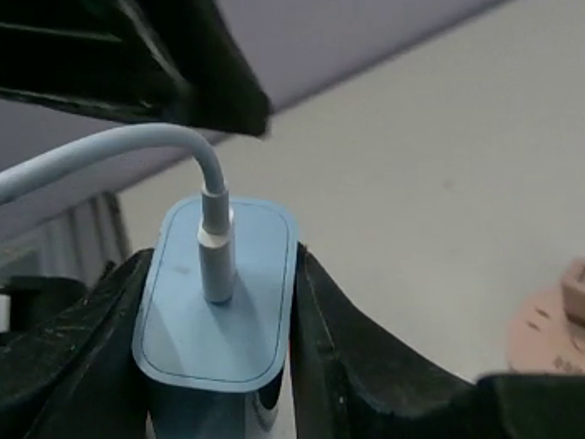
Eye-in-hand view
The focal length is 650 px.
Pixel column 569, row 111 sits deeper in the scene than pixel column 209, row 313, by twenty-one inches.
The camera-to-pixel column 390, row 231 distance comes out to twenty-four inches.
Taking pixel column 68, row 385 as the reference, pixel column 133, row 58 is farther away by five inches.
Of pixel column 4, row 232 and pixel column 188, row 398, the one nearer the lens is pixel column 188, row 398.
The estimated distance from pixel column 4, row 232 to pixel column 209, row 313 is twenty-eight inches.
